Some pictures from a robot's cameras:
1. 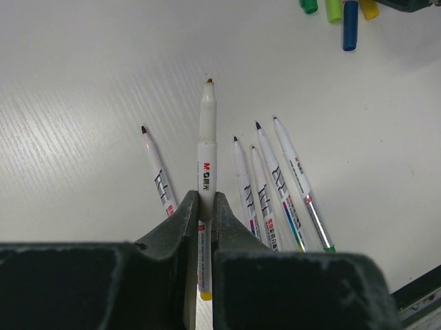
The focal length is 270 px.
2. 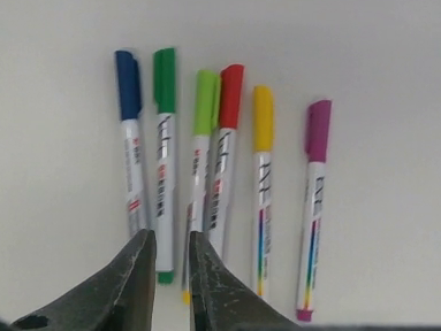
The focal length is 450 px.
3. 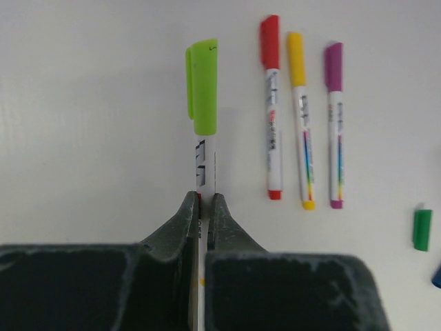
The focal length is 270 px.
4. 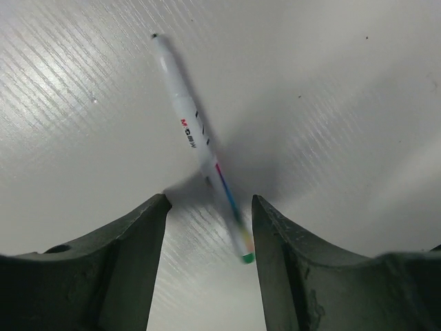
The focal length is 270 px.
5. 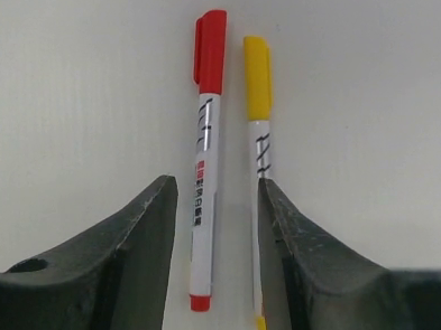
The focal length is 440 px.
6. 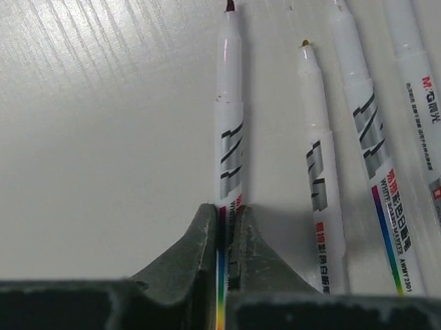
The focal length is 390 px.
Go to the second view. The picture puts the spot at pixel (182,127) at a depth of 27.6 cm.
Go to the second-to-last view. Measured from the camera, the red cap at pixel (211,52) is 20.5 cm away.
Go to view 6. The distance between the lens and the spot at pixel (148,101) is 14.3 cm.
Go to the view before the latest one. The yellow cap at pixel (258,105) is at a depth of 21.0 cm.
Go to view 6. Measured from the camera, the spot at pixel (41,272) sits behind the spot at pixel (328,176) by 3.3 cm.
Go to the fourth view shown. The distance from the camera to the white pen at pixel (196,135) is 13.6 cm.
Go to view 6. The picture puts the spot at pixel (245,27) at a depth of 13.1 cm.
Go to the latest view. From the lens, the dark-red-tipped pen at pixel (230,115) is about 13.4 cm away.
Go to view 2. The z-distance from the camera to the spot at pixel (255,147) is 28.3 cm.
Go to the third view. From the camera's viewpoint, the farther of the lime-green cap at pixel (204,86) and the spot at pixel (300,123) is the spot at pixel (300,123).
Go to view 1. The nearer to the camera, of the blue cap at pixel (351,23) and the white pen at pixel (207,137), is the white pen.
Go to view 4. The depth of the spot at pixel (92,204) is 15.0 cm.
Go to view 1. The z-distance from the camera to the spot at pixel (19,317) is 2.9 cm.
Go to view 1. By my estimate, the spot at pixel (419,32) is 25.9 cm from the camera.
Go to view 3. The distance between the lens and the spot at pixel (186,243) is 8.0 cm.
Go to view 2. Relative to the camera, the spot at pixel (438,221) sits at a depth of 31.8 cm.
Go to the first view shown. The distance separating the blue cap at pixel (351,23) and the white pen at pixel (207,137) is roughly 20.2 cm.
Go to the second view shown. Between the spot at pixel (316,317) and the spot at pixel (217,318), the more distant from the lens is the spot at pixel (316,317).
